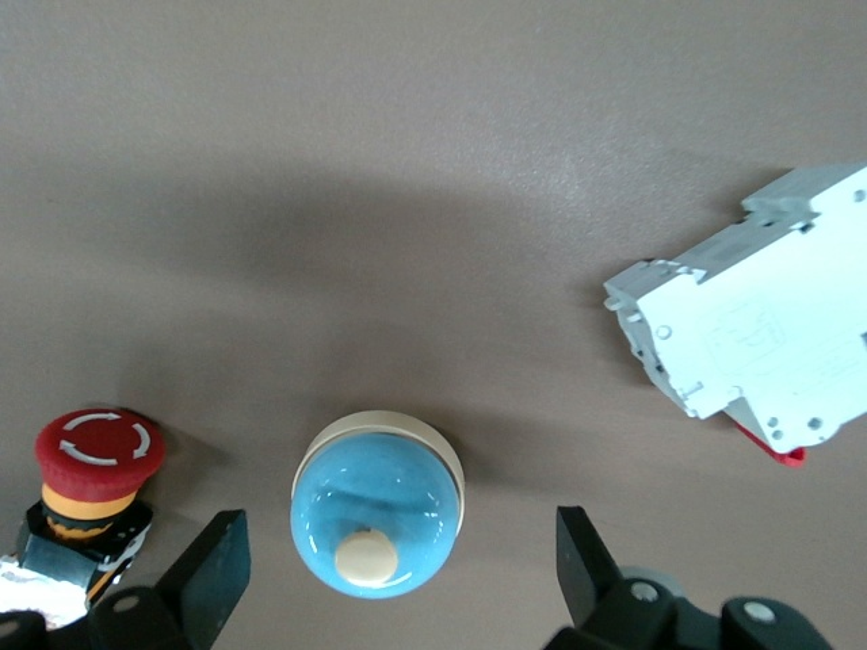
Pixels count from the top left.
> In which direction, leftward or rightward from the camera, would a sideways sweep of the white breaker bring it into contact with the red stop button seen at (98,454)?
leftward
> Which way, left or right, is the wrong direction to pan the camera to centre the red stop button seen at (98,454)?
right
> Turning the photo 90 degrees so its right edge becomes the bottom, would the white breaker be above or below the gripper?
below
